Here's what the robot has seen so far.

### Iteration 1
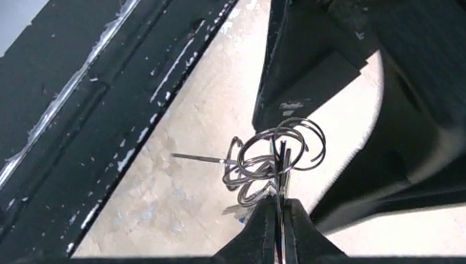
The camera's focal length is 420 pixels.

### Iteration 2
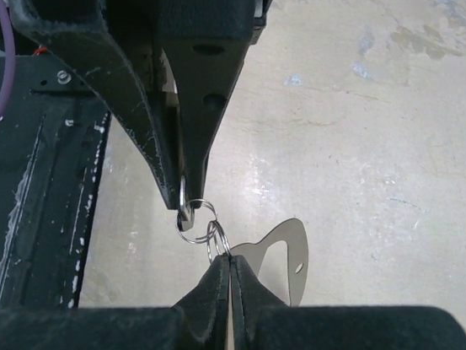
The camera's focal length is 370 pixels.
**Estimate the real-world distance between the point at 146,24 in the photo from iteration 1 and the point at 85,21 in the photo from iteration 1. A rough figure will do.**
44 mm.

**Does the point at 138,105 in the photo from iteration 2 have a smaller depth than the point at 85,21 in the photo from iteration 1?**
Yes.

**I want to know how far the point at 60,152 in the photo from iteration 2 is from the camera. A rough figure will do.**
344 mm.

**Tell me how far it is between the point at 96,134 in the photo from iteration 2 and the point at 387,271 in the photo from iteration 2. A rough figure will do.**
287 mm.

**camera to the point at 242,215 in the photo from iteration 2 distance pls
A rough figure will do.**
314 mm.

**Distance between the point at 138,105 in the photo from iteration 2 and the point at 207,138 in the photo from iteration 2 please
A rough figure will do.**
29 mm.

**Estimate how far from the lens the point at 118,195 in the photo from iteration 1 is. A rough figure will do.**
315 mm.

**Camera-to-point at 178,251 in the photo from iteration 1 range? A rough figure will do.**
316 mm.

